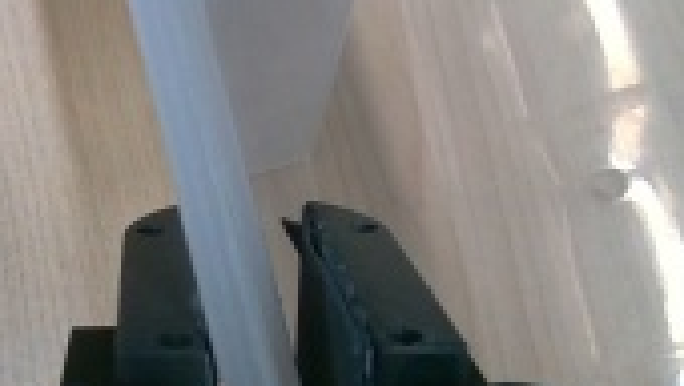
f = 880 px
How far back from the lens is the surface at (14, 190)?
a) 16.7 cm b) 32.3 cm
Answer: a
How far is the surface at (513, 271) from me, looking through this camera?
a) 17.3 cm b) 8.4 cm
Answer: a
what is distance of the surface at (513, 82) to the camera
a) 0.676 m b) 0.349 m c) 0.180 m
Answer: c
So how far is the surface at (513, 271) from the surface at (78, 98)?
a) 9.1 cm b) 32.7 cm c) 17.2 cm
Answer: a
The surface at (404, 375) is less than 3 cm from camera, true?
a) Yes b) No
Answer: b
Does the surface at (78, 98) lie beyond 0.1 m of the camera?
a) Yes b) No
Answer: a
